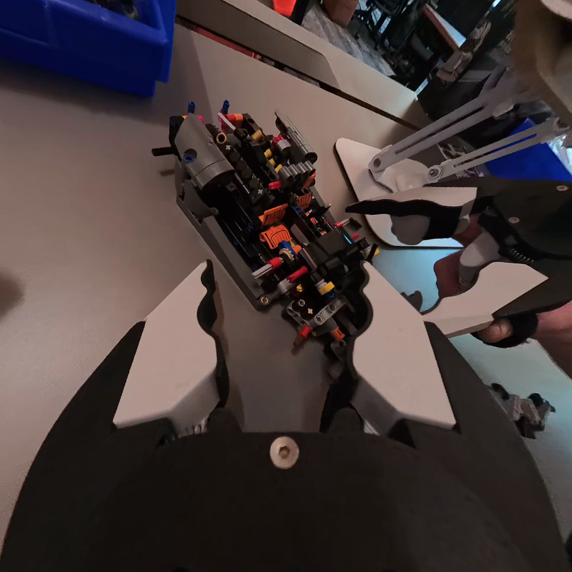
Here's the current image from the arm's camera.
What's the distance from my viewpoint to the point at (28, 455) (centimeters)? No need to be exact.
10cm
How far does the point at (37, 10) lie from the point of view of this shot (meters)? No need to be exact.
0.13m
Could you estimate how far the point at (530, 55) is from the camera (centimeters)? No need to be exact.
14cm
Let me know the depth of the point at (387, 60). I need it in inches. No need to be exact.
131in
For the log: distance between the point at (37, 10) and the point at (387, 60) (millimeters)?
4623mm
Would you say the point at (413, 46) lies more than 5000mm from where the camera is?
no
